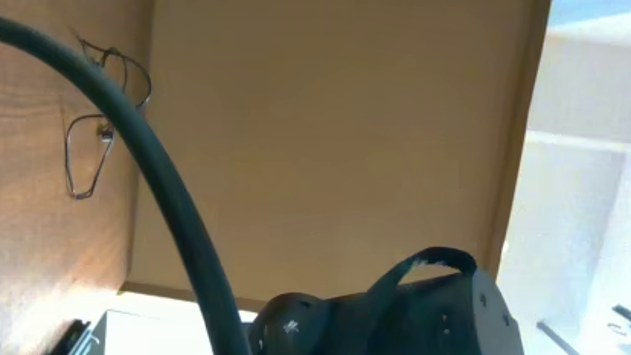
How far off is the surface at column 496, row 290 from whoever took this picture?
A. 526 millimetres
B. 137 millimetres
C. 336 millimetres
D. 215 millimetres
D

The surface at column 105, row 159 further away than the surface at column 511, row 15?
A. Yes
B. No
B

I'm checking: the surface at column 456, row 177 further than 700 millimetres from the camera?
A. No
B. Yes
B

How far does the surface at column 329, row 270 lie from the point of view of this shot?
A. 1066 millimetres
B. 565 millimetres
A

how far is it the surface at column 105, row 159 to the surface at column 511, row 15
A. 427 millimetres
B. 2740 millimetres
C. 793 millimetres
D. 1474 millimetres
C

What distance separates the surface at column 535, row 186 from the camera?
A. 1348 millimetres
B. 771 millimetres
A

